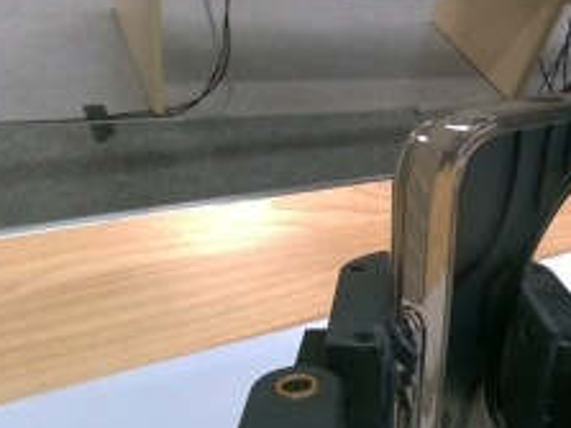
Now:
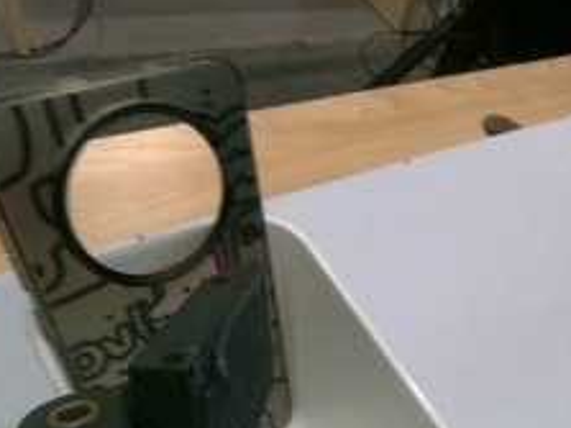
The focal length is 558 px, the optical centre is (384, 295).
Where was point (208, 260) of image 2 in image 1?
hidden
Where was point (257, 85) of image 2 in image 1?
[371, 148]
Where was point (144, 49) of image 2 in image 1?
[267, 111]
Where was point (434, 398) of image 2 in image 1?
out of view
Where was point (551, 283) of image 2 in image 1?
out of view
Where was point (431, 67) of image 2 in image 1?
hidden
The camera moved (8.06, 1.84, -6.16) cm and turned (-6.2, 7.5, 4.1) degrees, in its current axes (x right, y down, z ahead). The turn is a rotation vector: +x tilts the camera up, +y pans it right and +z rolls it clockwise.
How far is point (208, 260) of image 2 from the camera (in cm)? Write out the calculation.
In image 1: hidden, so can't triangulate
Estimated depth ≈ 19.1 cm
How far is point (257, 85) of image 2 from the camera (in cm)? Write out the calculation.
In image 1: (371, 148)
Lens distortion: small
With the camera's turn undone = (371, 148) rotated by (6.2, -7.5, -4.1) degrees = (282, 83)
Disparity in x = 282 - 257 = 25 px
Pixels from centre = 282 - 384 = -102 px
Depth = (focal length * move right - pixels from centre * move ahead) / disparity = (558 * 8.06 - (-102) * (-6.16)) / 25 = (4497.48 - 628.32) / 25 = 3869.16 / 25 = 154.8 cm
